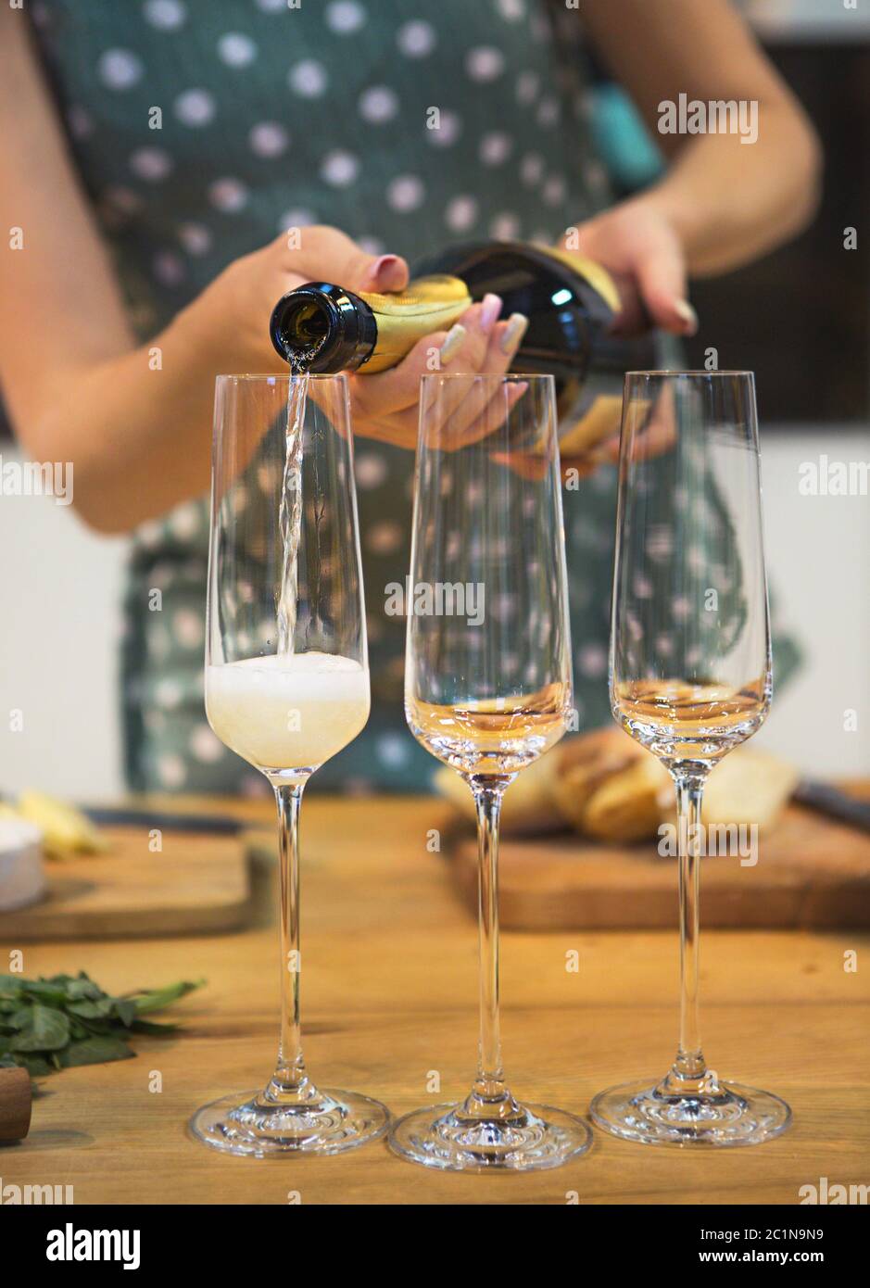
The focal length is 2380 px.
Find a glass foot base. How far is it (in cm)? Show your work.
Position in the image: (489, 1140)
Edges: (389, 1140), (589, 1140)
Apparent size = 589 - 389 = 200 px
Actual size: about 6.1 cm
Depth = focal length * actual size / apparent size = 2380 * 6.1 / 200 = 72.6 cm
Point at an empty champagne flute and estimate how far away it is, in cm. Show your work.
Position in the image: (486, 696)
Edges: (486, 380), (486, 1166)
Apparent size = 1166 - 380 = 786 px
Actual size: about 23.7 cm
Depth = focal length * actual size / apparent size = 2380 * 23.7 / 786 = 71.8 cm
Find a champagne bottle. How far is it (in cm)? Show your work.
Position in the image: (444, 296)
Edges: (278, 304), (652, 343)
Apparent size = sqrt((652 - 278)^2 + (343 - 304)^2) = 376 px
Actual size: about 14.5 cm
Depth = focal length * actual size / apparent size = 2380 * 14.5 / 376 = 91.8 cm
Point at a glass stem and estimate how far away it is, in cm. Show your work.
Position in the image: (488, 927)
Edges: (488, 776), (490, 1117)
Apparent size = sqrt((490 - 488)^2 + (1117 - 776)^2) = 341 px
Actual size: about 10.5 cm
Depth = focal length * actual size / apparent size = 2380 * 10.5 / 341 = 73.3 cm
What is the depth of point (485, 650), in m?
0.717
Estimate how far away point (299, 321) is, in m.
0.772
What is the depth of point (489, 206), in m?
1.251
